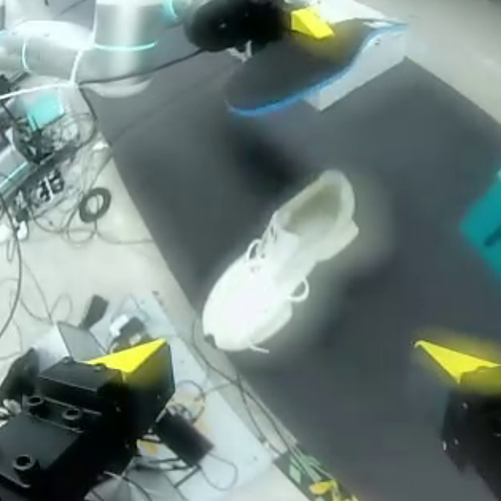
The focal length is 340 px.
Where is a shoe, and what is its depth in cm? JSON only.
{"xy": [252, 299], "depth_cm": 40.9}
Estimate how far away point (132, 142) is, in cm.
64.0
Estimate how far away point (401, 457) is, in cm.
37.3
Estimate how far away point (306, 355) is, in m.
0.447
